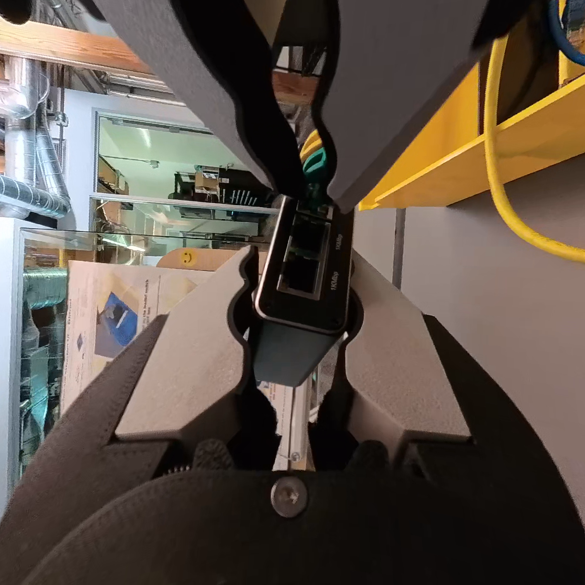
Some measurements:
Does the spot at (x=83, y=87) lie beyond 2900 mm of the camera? Yes.
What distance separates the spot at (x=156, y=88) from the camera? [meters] Approx. 4.05 m.
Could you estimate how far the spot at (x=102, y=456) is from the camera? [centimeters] Approx. 6 cm.
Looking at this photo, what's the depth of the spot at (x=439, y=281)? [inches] Approx. 14 in.
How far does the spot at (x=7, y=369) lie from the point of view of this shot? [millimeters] Approx. 2365 mm.
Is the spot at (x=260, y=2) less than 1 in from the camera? No.
